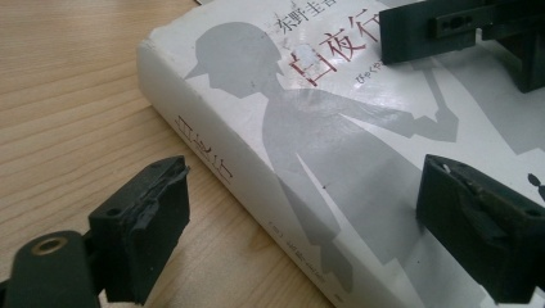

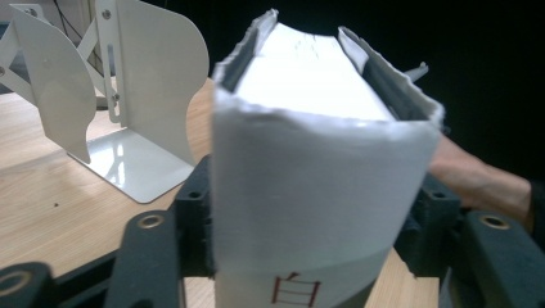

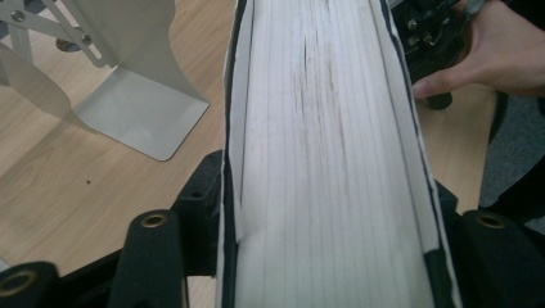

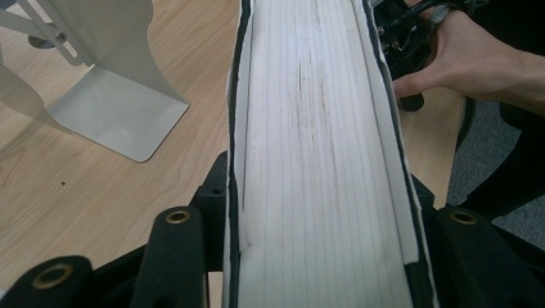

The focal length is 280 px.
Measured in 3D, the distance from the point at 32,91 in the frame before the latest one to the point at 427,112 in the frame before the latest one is 38.7 centimetres.
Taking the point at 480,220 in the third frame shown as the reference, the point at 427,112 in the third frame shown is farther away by 24.8 centimetres.
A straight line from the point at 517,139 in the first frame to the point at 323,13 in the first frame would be 10.6 centimetres long.
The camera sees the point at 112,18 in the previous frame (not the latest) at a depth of 26.1 centimetres.
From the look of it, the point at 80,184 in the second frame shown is 29.1 centimetres from the camera.
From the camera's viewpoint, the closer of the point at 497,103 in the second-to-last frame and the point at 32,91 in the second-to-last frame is the point at 32,91 in the second-to-last frame.
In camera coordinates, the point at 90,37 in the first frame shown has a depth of 17.2 centimetres.
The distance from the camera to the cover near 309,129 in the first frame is 10.2 centimetres.
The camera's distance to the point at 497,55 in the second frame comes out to 42.0 centimetres.
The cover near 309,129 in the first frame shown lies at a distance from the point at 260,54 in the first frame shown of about 4.1 centimetres.
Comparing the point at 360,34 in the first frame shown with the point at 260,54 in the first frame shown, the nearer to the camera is the point at 260,54 in the first frame shown.
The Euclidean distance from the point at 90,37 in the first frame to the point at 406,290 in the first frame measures 21.0 centimetres.
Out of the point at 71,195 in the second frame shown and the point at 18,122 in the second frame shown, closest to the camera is the point at 71,195 in the second frame shown.
